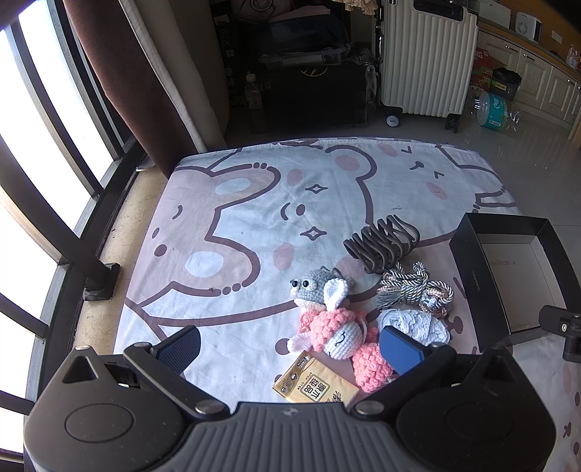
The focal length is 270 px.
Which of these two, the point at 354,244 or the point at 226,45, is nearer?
the point at 354,244

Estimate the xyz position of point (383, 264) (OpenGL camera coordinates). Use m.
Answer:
(0.112, 0.001, -0.310)

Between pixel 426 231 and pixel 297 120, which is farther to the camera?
pixel 297 120

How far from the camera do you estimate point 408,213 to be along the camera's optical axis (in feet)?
1.317

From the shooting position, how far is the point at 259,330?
32.5cm

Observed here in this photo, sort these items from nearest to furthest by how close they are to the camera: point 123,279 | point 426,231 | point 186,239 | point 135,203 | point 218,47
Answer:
point 426,231 → point 186,239 → point 123,279 → point 135,203 → point 218,47

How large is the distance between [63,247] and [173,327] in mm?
251

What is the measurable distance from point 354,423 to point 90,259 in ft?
1.707

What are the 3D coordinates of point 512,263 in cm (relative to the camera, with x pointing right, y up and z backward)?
(36.2, 0.3, -33.0)

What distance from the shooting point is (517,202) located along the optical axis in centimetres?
63.0

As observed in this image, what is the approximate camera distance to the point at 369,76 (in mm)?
699

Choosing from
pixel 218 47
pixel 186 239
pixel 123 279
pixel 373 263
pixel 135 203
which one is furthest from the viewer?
pixel 218 47

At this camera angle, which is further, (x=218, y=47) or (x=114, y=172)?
(x=218, y=47)

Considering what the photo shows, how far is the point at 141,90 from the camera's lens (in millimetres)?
353

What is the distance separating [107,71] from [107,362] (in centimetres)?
48.0

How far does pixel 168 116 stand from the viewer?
0.435m

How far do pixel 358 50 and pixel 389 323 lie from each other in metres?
1.036

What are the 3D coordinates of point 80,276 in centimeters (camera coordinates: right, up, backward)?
(-37.2, -1.9, -37.9)

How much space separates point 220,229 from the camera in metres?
0.423

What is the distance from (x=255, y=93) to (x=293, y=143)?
38.7 centimetres

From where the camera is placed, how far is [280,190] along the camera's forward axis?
457 mm

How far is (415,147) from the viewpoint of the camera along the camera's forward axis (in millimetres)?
490

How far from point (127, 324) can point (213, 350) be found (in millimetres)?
160
